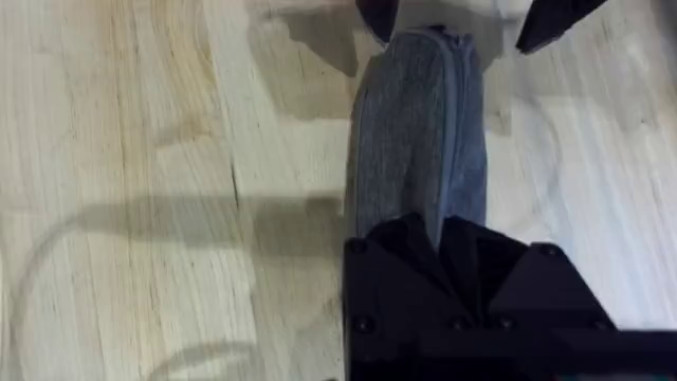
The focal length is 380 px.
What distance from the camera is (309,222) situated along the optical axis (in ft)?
0.870

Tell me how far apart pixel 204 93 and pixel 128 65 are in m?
0.052

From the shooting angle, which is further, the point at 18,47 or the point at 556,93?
the point at 556,93

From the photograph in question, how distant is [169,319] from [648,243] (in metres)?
0.373

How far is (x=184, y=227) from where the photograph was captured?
0.249 m

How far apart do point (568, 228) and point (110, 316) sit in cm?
33.3

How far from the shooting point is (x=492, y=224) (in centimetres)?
29.3

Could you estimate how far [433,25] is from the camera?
1.001 feet

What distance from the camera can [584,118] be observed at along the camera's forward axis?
12.72 inches

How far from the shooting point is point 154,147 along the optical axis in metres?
0.252

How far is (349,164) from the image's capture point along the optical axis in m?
0.276

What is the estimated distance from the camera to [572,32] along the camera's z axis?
333mm

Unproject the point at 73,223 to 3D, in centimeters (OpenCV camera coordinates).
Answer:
(-16.1, 1.8, 23.6)

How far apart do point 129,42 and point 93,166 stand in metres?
0.086

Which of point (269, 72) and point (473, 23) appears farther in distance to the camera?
point (473, 23)

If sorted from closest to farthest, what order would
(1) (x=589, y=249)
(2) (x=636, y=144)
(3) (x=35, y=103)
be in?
(3) (x=35, y=103) → (1) (x=589, y=249) → (2) (x=636, y=144)

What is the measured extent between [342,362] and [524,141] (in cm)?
21.9

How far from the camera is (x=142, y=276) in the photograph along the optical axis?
0.787 feet

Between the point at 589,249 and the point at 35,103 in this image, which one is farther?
the point at 589,249

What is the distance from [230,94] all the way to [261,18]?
63mm

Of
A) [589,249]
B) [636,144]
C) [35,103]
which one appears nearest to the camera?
[35,103]

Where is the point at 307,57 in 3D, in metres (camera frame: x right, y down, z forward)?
(-0.021, -0.100, 0.281)

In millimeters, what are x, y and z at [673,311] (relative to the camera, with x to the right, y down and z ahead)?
(275, 95, 314)
